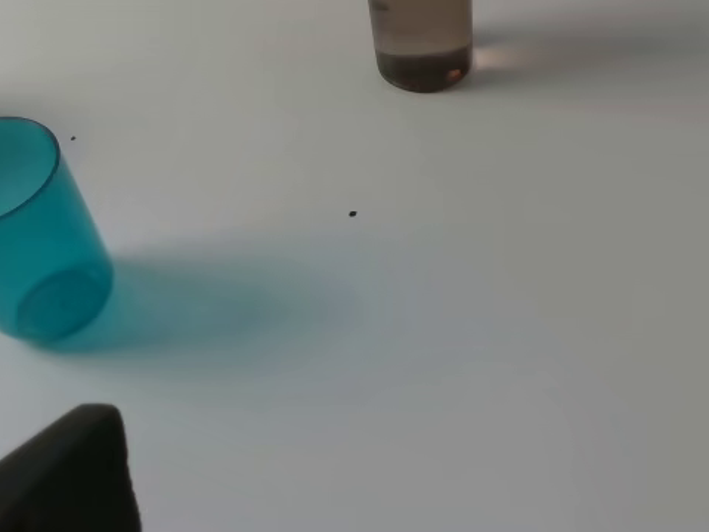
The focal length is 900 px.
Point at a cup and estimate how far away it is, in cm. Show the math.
Location: (40, 266)
Opposite edges: (42, 126), (42, 342)
Apparent span = 342 - 126 = 216 px
Real span ≈ 10.3 cm
Depth = focal length · real span / apparent span = 900 · 10.3 / 216 = 42.9 cm
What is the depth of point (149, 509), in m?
0.376
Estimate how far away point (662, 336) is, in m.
0.429
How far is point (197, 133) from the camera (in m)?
0.527
